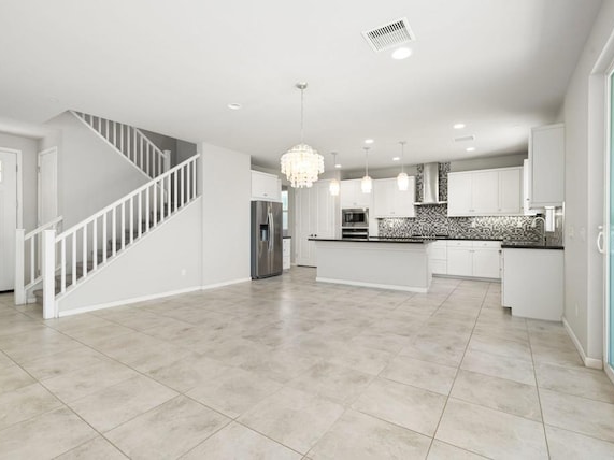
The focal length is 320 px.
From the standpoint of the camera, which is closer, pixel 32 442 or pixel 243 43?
pixel 32 442

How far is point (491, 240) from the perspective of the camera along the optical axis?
6866 millimetres

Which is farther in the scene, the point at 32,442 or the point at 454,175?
the point at 454,175

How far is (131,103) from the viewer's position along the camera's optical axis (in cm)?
405

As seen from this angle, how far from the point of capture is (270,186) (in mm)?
7701

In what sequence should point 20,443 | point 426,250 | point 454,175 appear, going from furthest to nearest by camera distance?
point 454,175 > point 426,250 > point 20,443

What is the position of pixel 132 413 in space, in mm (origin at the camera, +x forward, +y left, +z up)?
(1902, 1063, -1119)

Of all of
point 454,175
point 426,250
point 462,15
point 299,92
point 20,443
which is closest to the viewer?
point 20,443

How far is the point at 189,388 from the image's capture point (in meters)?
2.21

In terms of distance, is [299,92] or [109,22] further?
[299,92]

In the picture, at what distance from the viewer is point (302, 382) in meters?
2.32

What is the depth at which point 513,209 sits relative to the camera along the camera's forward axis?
6845 millimetres

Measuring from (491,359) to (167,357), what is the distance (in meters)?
2.83

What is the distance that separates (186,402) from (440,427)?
155cm

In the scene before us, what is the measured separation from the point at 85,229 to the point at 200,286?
2.26 m

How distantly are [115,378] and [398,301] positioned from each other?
3852 millimetres

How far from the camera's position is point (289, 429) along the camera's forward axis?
1.77 metres

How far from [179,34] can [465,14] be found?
7.44ft

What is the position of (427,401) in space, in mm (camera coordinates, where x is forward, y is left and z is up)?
(2086, -786, -1123)

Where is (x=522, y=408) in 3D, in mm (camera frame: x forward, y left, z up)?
(2009, -1344, -1122)

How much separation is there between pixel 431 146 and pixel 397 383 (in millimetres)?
5171

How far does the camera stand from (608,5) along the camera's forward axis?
2211 mm

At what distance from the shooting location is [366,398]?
6.94ft
